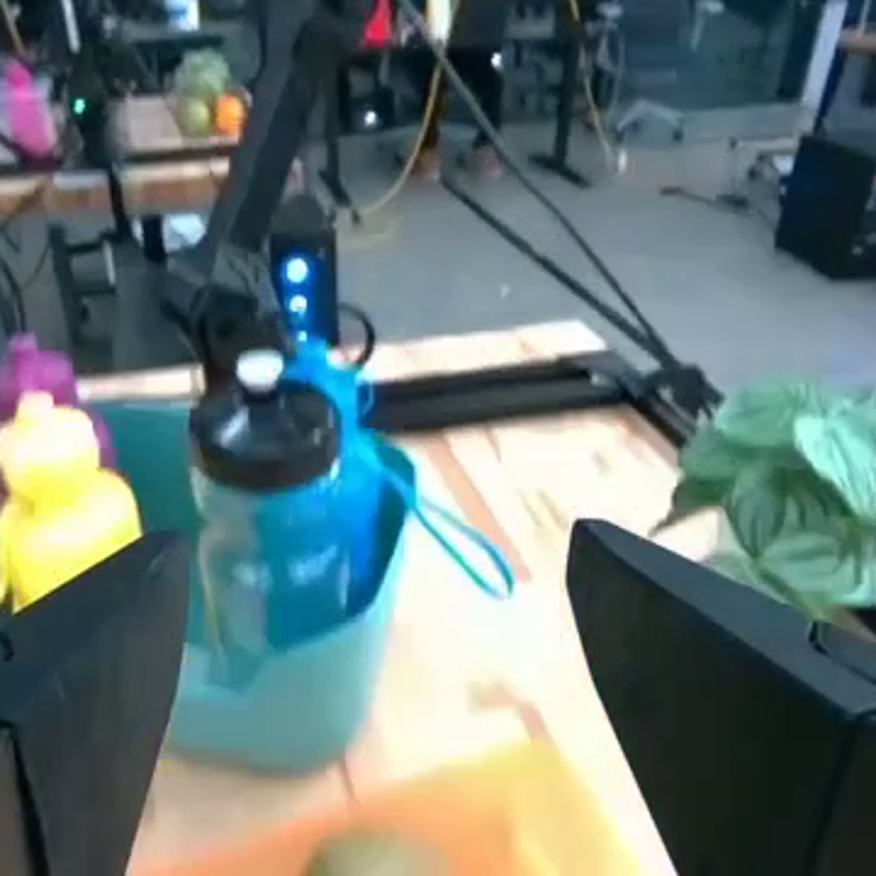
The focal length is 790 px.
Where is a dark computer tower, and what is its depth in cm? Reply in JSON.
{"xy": [852, 195], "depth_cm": 301.0}
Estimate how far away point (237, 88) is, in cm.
187.2
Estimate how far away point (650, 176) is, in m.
4.630
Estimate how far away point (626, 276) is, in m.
3.326
